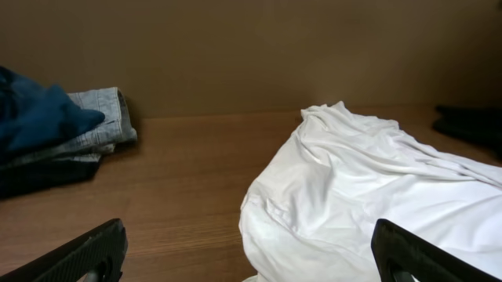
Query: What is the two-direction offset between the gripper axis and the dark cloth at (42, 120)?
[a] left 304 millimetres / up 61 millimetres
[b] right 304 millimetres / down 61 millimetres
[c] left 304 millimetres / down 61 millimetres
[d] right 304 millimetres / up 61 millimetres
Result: c
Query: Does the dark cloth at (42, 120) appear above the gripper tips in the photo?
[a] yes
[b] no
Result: a
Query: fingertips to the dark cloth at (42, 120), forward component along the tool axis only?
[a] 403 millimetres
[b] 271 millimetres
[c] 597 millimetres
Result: b
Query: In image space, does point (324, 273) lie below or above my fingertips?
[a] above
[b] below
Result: b
